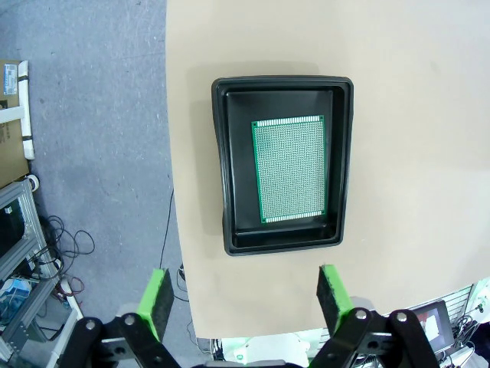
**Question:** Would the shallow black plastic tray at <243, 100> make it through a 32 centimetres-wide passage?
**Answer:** yes

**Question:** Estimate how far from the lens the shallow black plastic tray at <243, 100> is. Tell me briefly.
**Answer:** The shallow black plastic tray at <243, 100> sits 272 millimetres from the camera.

